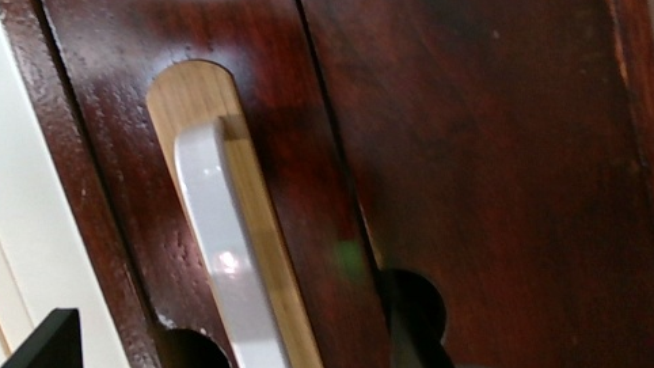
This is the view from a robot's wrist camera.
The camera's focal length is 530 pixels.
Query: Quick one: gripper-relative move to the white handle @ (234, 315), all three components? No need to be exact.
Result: 0 centimeters to the right, 0 centimeters down, 1 centimeter back.
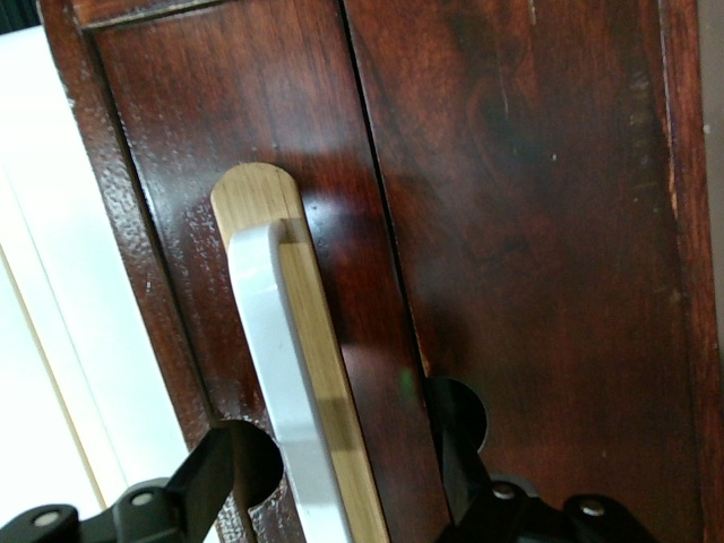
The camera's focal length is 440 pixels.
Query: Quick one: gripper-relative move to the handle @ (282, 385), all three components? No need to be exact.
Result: 1 centimeter to the left, 3 centimeters up, 3 centimeters back.
